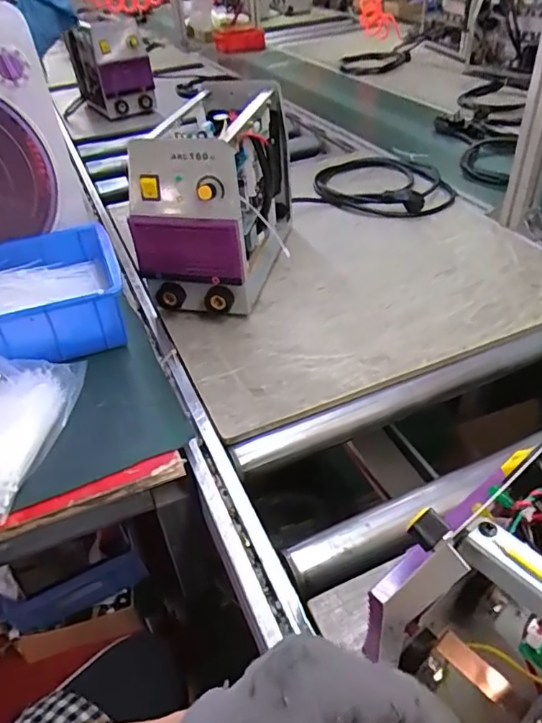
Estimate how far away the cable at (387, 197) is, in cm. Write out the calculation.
Edges: (313, 179), (456, 197)
Actual span: about 29.0 cm
Span in pixels = sqrt((456 - 313)^2 + (197 - 179)^2) = 144 px
Focal length: about 540 px
Depth = focal length * actual span / span in pixels = 540 * 29.0 / 144 = 108.8 cm
